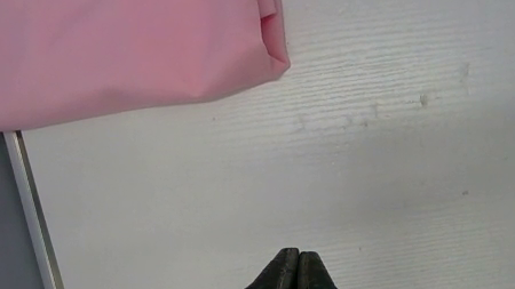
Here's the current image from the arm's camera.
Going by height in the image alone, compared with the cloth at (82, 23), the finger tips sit lower.
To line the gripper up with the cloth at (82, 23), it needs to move 14 centimeters to the left.
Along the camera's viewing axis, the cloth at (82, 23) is 27 centimeters out.
